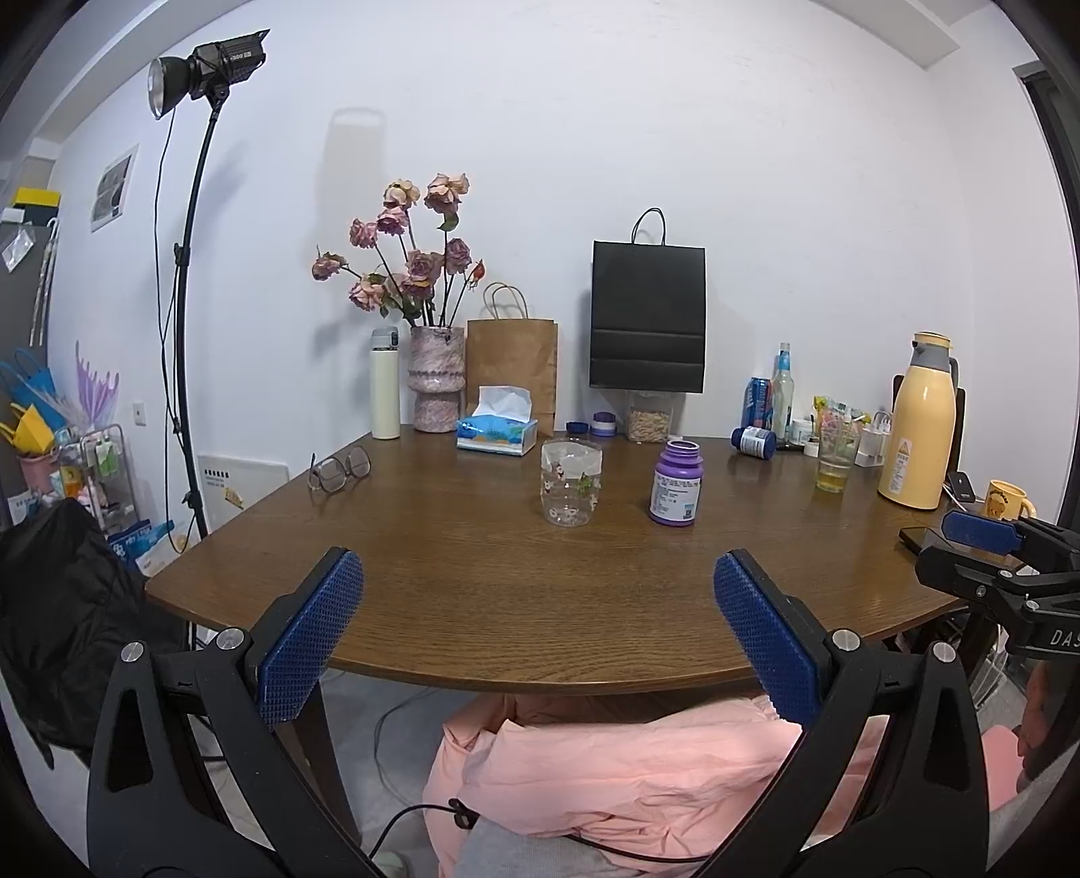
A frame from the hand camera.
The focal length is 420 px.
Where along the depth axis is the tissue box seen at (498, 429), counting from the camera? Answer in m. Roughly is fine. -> 0.76m
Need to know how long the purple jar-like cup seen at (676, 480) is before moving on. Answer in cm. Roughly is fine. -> 10cm
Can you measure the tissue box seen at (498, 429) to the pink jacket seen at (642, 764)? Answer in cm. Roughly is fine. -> 62cm
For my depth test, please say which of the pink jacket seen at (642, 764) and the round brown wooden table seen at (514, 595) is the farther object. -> the round brown wooden table
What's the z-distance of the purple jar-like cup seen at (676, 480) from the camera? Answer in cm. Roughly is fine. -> 47cm
